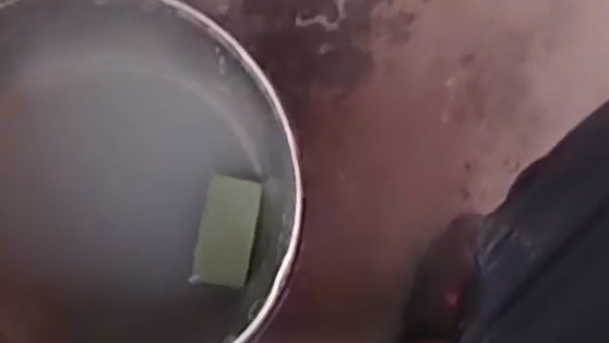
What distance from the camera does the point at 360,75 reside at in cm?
95.0

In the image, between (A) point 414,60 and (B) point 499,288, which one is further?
(A) point 414,60

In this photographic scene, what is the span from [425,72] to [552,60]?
0.16 meters

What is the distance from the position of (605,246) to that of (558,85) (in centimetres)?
42.7

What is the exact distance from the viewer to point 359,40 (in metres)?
0.95

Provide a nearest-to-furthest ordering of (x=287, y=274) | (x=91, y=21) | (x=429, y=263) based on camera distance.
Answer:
(x=287, y=274) < (x=91, y=21) < (x=429, y=263)

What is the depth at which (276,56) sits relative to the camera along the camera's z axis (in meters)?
0.94

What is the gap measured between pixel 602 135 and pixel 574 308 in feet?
0.42

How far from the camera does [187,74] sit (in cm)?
69.6

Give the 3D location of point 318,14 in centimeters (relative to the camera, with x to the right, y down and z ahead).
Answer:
(1.6, -18.9, 94.5)

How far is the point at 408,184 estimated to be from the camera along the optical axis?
94.0 cm

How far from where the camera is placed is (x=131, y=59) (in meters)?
0.69

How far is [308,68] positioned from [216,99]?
26.2 cm

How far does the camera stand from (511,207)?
58.5 cm

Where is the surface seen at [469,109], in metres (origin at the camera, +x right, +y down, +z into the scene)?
(0.200, -0.075, 0.949)

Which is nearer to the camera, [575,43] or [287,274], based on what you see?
[287,274]

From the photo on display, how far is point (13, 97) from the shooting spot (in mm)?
677

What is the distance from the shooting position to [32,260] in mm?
699

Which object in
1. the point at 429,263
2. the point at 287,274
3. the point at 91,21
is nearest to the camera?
the point at 287,274

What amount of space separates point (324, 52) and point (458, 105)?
0.572 feet

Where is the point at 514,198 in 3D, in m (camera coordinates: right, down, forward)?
(0.157, 0.020, 0.586)

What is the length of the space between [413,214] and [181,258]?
12.77 inches

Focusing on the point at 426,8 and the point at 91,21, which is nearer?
the point at 91,21
